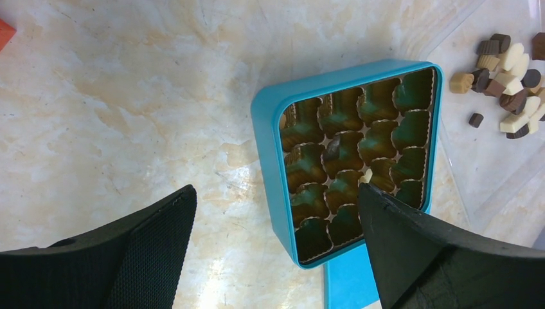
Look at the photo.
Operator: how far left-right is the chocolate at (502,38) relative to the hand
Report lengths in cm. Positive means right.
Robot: 28.4
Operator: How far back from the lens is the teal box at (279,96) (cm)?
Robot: 23.0
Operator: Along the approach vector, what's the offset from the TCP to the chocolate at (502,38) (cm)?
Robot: 25.5
